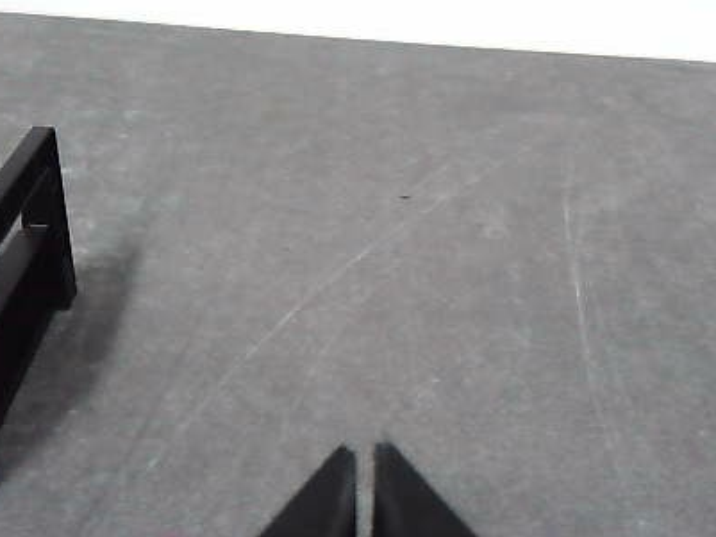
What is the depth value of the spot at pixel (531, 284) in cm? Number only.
39.2
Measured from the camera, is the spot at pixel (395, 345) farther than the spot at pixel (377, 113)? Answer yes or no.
no
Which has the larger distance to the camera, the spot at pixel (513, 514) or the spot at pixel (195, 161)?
spot at pixel (195, 161)
